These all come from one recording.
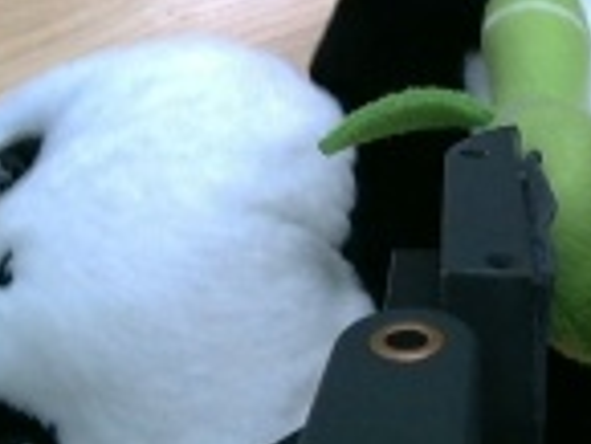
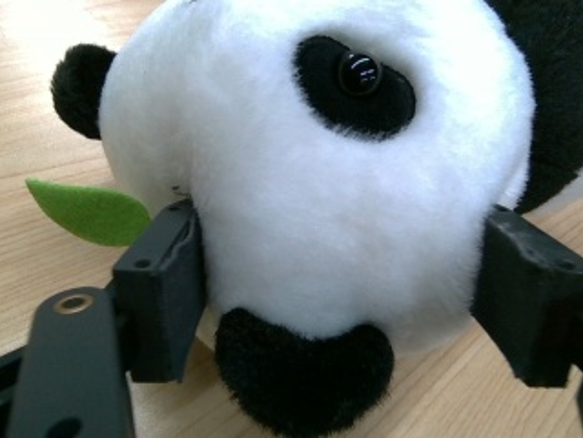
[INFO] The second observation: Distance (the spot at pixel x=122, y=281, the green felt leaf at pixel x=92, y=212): 5.7 cm
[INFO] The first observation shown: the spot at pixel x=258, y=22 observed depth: 30.3 cm
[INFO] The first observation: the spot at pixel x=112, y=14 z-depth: 30.9 cm
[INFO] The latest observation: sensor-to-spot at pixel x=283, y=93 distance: 8.6 cm
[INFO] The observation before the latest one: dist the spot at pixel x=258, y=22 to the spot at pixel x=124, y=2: 4.5 cm
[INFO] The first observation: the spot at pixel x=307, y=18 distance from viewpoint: 30.3 cm
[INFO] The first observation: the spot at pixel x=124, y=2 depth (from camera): 31.1 cm
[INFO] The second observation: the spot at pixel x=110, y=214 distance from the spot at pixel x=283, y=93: 6.5 cm
